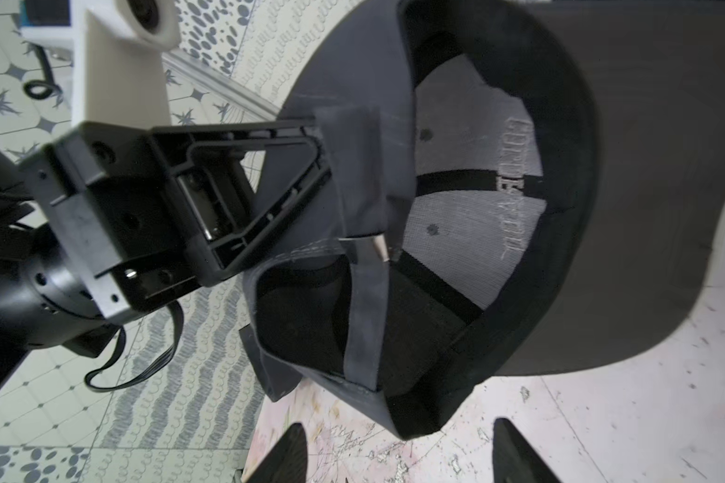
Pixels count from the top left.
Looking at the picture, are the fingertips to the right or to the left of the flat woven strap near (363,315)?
Right.
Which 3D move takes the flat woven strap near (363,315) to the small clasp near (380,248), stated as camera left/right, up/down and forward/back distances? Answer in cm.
Right by 0.8 cm, up by 2.8 cm, back by 1.5 cm.
